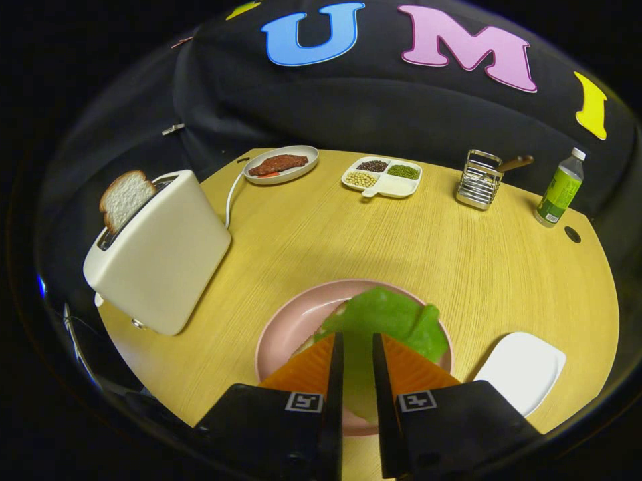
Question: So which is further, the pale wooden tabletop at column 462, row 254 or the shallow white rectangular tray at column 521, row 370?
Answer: pale wooden tabletop

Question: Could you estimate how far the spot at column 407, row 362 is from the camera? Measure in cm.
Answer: 9.4

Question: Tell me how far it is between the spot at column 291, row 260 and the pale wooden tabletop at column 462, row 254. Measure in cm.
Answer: 25.3

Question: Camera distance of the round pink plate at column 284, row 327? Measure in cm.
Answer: 21.4

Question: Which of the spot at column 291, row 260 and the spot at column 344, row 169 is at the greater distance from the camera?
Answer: spot at column 344, row 169

